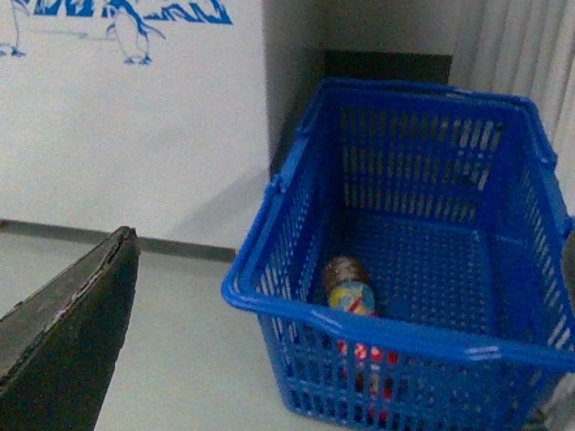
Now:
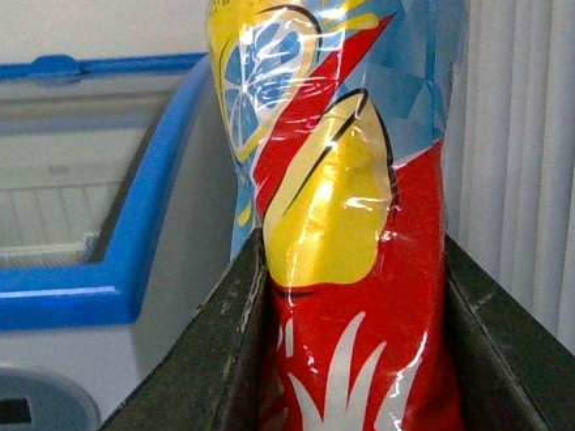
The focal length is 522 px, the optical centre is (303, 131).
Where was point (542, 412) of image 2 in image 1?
on the gripper
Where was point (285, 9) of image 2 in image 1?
moved
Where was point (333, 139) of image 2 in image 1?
moved
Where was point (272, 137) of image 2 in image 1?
moved
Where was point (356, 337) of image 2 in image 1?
moved
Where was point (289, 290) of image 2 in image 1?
moved
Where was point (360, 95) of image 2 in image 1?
moved
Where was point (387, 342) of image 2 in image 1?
moved
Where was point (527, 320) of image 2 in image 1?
on the gripper
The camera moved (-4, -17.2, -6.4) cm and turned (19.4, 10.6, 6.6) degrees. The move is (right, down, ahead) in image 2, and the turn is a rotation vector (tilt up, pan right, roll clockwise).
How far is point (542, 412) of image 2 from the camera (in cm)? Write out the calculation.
In image 1: it moves with the camera, so can't triangulate
Estimated depth ≈ 5.9 cm
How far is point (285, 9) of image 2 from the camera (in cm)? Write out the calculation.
In image 1: it moved, so can't triangulate
Estimated depth ≈ 8.4 cm
